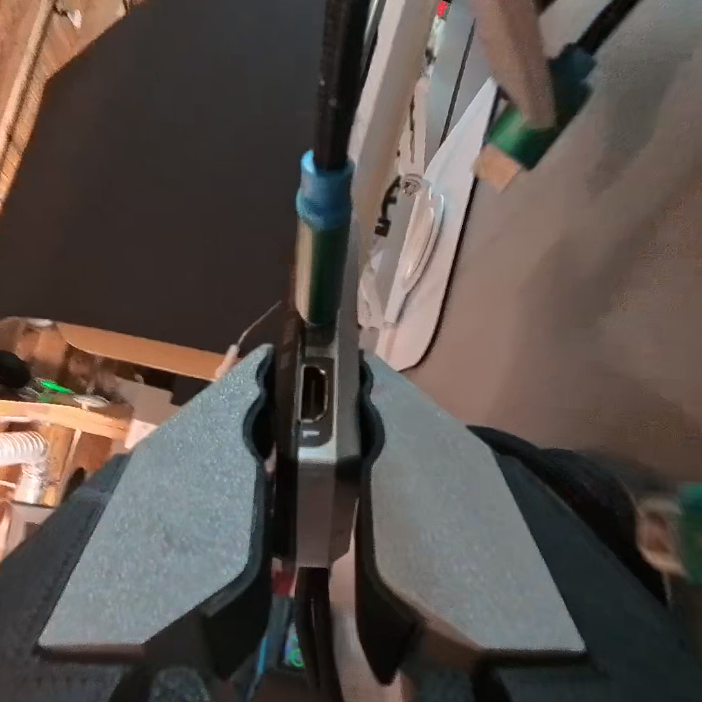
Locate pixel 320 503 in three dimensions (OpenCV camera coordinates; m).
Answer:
(-0.007, 0.030, 0.098)

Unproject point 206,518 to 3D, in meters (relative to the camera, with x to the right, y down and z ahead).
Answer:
(-0.023, 0.027, 0.078)

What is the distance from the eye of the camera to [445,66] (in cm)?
63.5

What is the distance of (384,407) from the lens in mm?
107

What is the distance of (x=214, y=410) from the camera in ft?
0.339

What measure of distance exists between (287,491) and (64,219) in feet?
1.417

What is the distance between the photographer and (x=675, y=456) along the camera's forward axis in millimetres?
139

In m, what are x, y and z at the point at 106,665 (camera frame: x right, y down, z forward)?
(-0.030, 0.038, 0.056)

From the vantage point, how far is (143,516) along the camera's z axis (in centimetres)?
7.7

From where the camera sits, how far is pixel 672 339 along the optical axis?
154 millimetres

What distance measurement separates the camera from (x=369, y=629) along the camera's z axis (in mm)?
72

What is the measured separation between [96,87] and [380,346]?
350 mm

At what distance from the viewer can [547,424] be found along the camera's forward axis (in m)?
0.199

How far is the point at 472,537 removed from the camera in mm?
77
